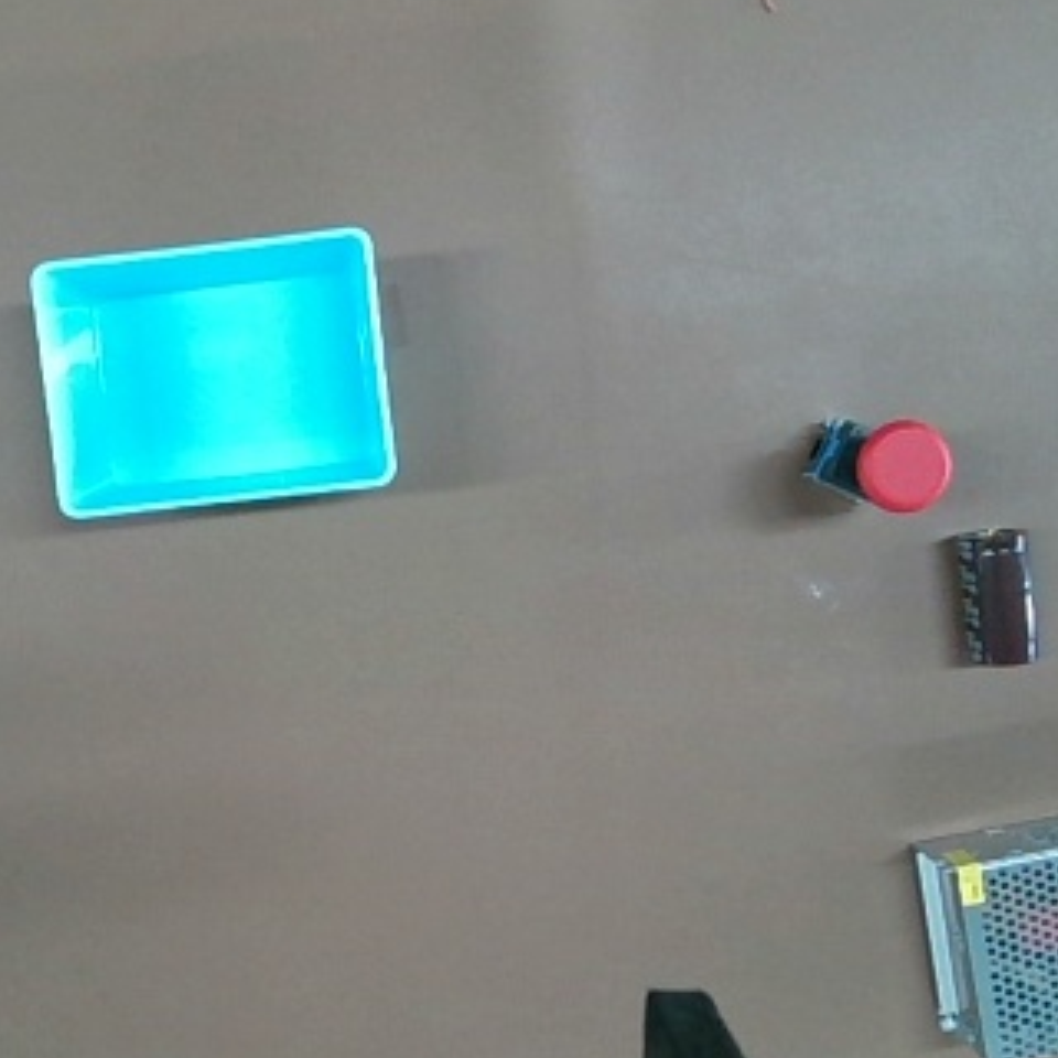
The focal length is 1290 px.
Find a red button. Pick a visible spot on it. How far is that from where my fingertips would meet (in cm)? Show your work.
Where the fingertips would meet: pixel (273, 1028), depth ~ 16.4 cm
Red button: pixel (907, 461), depth ~ 52.4 cm
Forward = object depth - fingertip depth = 52.4 - 16.4 = 36.0 cm
Right of the fingertips ~ 23.7 cm
Down from the fingertips ~ -9.6 cm
Total distance = sqrt(forward**2 + right**2 + down**2) = sqrt(36.0**2 + 23.7**2 + (-9.6)**2) = 44.2 cm
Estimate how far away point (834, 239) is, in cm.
59.1
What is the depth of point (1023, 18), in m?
0.58
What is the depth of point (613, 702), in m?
0.61
